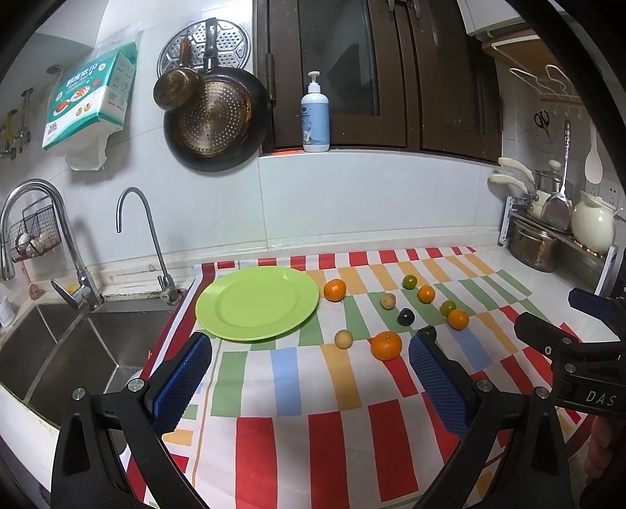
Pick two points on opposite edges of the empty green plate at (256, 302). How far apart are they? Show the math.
True span: about 21.5 cm
Edges: (195, 314), (319, 292)
Span in pixels = sqrt((319 - 195)^2 + (314 - 292)^2) = 126 px
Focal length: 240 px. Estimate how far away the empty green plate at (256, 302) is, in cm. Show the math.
Depth = focal length * true span / span in pixels = 240 * 21.5 / 126 = 41.0 cm
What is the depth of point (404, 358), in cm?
28.7
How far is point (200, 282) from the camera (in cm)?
49.8
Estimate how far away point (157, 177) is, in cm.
42.7
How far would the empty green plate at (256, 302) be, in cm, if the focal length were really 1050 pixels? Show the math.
Depth = focal length * true span / span in pixels = 1050 * 21.5 / 126 = 179.2 cm
